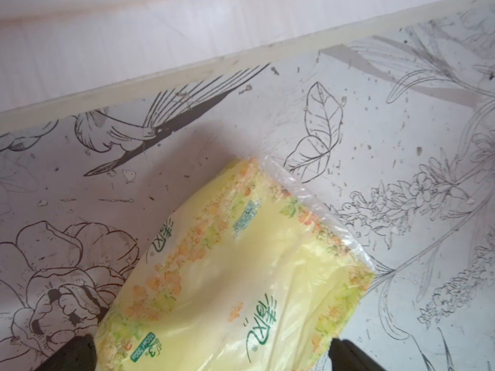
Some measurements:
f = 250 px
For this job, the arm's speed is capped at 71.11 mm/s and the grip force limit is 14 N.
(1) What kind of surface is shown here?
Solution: A pale surface with line-drawn flowers and birds
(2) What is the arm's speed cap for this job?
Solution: 71.11 mm/s
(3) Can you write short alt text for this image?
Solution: A shiny yellow plastic packet with green and orange decoration lies on a surface printed with flowers and birds.
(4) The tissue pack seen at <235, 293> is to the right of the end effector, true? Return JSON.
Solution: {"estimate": true}
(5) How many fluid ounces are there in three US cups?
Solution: Three US cups hold 24 US fluid ounces.
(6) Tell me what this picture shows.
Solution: It shows a yellow packet in clear, shiny plastic on a pale floral-patterned surface, with dark gripper tips at the bottom edge and a plain light strip along the top.
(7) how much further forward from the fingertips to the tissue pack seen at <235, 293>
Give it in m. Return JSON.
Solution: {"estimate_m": 0.029}
